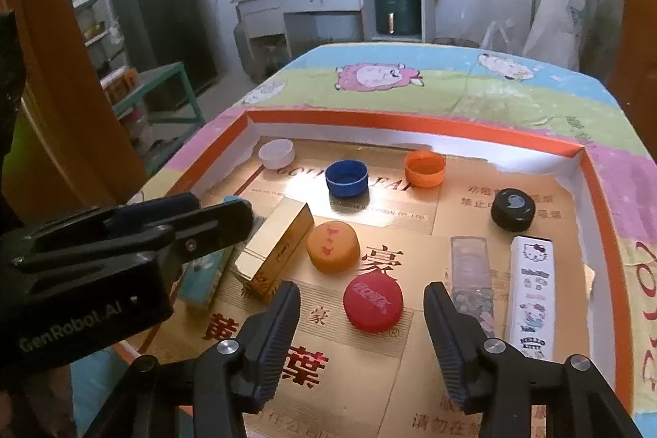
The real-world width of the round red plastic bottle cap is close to 3.0 cm.
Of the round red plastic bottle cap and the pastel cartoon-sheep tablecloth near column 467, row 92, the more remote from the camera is the pastel cartoon-sheep tablecloth.
